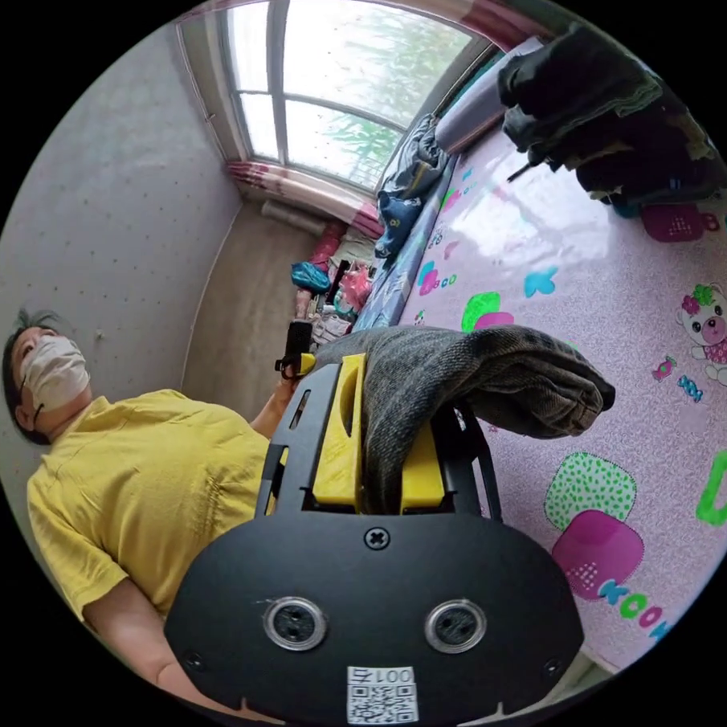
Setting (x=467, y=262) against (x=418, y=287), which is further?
(x=418, y=287)

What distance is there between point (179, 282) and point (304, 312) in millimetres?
1779

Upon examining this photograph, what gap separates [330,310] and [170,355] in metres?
2.471

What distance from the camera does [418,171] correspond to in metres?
1.068

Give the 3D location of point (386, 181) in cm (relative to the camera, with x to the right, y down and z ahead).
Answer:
(16.8, -144.3, 145.5)

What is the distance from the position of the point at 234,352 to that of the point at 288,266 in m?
1.533

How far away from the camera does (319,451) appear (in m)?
0.074

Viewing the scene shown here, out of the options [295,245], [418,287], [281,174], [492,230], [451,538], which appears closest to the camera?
[451,538]

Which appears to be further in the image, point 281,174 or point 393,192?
point 281,174

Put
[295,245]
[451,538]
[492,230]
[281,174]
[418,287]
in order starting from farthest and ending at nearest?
[295,245], [281,174], [418,287], [492,230], [451,538]

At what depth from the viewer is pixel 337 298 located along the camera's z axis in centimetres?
224.4

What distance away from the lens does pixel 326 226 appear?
2.899 m

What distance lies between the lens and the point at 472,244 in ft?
2.233

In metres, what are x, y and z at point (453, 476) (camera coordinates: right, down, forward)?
(0.028, 0.035, 0.062)

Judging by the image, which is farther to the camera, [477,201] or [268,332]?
[268,332]

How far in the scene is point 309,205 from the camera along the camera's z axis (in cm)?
242.7

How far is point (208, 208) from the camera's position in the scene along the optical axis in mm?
2170

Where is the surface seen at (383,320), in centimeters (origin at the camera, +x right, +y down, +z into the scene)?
(11.0, -24.1, 123.5)

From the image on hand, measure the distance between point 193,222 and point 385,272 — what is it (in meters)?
2.598

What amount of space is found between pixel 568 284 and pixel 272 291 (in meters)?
3.462

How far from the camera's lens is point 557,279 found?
33.8 cm

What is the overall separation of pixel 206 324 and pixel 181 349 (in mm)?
562

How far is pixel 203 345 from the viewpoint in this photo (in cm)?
301.0
